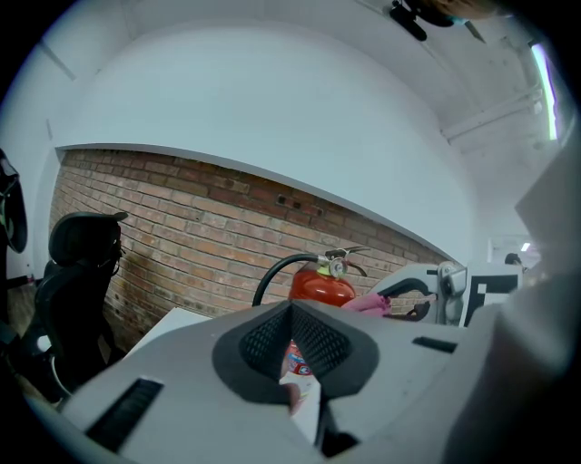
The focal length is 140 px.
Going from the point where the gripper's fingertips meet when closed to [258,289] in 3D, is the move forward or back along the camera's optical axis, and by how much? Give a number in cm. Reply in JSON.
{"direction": "forward", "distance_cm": 10.5}

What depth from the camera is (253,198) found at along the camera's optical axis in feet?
1.950

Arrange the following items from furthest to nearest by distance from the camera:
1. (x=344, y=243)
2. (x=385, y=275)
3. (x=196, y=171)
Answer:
(x=385, y=275)
(x=344, y=243)
(x=196, y=171)

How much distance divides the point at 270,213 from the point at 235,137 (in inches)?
13.53

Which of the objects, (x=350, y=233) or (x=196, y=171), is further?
(x=350, y=233)

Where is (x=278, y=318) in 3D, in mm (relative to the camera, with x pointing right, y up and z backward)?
(-8, -62, -89)

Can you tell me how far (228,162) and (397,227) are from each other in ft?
2.846

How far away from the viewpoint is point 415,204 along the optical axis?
0.628 meters

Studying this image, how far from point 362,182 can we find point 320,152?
0.226m

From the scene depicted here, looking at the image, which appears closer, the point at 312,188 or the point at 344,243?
the point at 312,188

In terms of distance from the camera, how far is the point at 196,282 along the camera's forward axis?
53.7 centimetres

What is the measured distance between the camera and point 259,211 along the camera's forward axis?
600 mm

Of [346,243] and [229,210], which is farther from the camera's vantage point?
[346,243]

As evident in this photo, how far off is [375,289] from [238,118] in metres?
0.673

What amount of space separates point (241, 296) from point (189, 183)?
0.577 meters

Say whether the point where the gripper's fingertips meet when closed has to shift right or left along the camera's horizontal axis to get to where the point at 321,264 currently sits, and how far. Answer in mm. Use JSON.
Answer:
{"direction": "right", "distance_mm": 52}

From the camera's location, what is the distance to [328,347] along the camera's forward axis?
65mm

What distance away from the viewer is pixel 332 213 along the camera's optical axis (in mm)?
675

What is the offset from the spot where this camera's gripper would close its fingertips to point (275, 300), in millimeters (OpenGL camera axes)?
(-77, -268, -503)

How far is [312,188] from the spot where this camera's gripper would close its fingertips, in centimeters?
47.8

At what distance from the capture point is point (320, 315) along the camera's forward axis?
0.080 meters

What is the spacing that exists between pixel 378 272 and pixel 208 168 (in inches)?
42.76

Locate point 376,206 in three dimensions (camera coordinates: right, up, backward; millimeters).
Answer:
(392, 122, -559)

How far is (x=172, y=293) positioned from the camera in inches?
19.96

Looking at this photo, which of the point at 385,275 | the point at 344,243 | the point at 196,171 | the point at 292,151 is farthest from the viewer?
the point at 385,275

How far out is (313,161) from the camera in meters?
0.492

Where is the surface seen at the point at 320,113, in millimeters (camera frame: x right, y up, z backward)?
(133, 530, -488)
